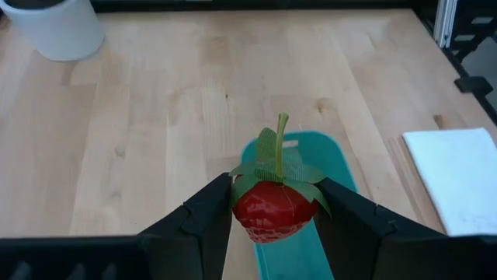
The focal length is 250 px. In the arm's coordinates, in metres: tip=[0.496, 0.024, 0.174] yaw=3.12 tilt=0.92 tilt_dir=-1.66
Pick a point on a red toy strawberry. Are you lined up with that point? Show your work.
Red toy strawberry: pixel (276, 197)
Spot straight below the gripper: (273, 186)
Offset right in the image ~ -0.003 m
Offset up in the image ~ -0.013 m
Image right, in the arm's axes = (cos(yaw), sin(yaw)) = (cos(3.12), sin(3.12)) = (-1.000, 0.022)
Image up, in the arm's axes = (-sin(yaw), cos(yaw)) = (-0.022, -1.000)
Move = offset right * image right + offset up * image up = -0.003 * (-1.000, 0.022) + (-0.013) * (-0.022, -1.000) = (0.003, 0.013) m
New position = tip + move = (0.496, 0.024) + (0.003, 0.013) = (0.499, 0.037) m
Length of the move = sqrt(0.003**2 + 0.013**2) = 0.013 m
Lined up (within 0.02 m)? 0.013 < 0.02, so yes
